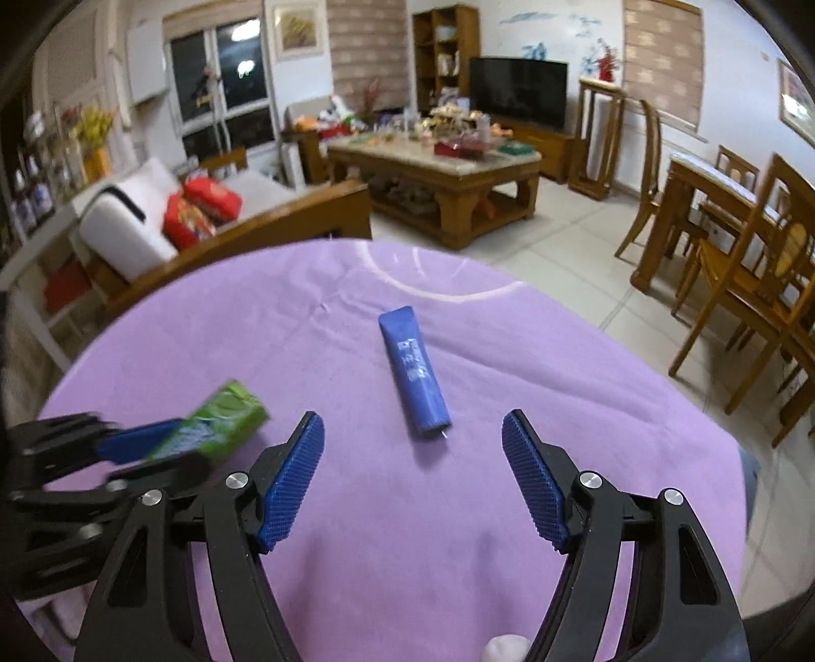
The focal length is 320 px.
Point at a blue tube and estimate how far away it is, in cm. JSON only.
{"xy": [414, 375], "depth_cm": 18.6}
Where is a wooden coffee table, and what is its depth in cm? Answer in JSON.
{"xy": [433, 168], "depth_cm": 138.0}
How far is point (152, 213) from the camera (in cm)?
73.6
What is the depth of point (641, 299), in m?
1.33
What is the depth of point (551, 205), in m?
2.09
